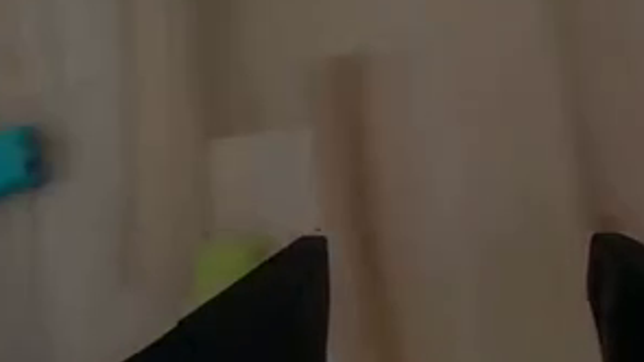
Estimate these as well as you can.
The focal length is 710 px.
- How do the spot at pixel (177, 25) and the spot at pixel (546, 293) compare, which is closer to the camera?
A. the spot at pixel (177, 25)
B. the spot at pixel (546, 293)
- B
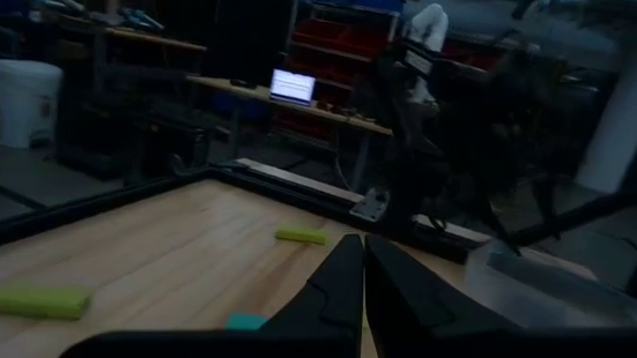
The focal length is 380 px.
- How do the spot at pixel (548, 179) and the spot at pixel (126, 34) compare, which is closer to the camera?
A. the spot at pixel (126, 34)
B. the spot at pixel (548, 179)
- B
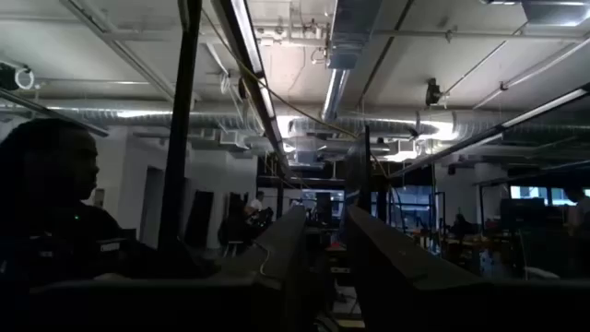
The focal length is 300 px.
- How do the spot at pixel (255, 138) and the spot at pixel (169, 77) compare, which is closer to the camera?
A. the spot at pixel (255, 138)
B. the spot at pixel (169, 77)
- B
